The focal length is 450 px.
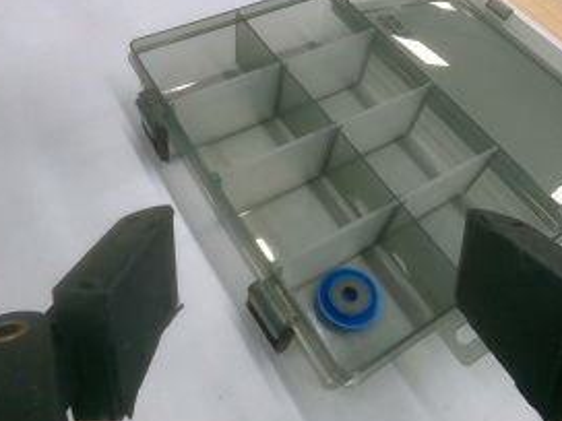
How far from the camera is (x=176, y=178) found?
0.237 meters

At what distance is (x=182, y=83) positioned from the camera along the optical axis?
257 mm

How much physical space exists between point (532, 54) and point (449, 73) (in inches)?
2.63

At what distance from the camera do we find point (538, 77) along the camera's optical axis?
303 millimetres

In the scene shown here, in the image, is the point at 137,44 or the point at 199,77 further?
the point at 199,77

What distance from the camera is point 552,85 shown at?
300 millimetres

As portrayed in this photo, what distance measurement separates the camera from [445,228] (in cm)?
23.7

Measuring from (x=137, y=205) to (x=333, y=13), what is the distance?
0.166 meters

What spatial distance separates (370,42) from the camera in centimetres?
25.7

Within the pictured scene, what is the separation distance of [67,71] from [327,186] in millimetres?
174

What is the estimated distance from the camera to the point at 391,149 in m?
0.260

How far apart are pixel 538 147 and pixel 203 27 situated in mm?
209

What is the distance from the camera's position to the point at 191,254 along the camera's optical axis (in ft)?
0.708

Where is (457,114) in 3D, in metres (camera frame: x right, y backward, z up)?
(0.090, -0.230, 0.049)

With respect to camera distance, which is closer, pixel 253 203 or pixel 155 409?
pixel 155 409

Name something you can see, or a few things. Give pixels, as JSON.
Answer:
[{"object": "ring", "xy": [329, 306]}]

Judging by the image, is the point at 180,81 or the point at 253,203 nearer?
the point at 253,203

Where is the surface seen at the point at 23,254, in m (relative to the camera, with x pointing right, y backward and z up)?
(-0.120, -0.207, -0.021)
